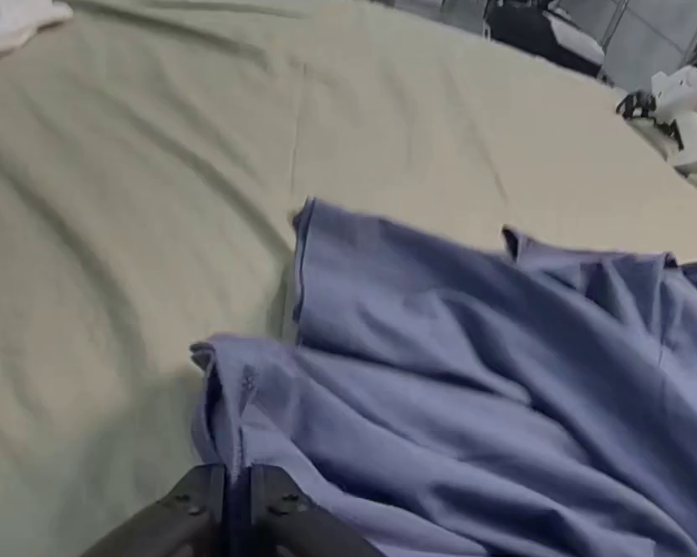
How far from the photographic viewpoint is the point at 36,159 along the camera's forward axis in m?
0.29

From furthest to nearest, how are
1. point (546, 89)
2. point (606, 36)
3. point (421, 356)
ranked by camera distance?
1. point (606, 36)
2. point (546, 89)
3. point (421, 356)

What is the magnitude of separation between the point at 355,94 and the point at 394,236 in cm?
23.9

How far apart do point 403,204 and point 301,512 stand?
1.043ft

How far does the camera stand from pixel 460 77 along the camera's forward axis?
636mm

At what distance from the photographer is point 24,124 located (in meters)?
0.31

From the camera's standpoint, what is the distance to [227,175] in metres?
0.34

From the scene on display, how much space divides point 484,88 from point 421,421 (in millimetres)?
554

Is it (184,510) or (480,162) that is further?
(480,162)

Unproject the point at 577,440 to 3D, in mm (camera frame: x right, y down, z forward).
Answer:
(141, 95, 258)

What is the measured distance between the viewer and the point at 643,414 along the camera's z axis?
26.4cm

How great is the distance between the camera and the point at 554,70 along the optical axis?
0.88m

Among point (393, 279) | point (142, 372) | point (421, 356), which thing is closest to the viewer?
point (142, 372)

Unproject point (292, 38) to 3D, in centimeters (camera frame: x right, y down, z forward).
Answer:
(-6.2, -31.1, 56.2)

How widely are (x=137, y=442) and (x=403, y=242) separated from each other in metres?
0.21

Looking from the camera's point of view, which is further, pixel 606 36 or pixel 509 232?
pixel 606 36

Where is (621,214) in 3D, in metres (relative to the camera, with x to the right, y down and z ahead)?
(0.332, -0.074, 0.517)

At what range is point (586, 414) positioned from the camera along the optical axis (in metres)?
0.27

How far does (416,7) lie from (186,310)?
3121 millimetres

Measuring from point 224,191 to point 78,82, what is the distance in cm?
21.1

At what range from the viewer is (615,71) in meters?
2.81

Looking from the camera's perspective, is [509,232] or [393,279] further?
[509,232]

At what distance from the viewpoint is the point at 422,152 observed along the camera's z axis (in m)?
0.45
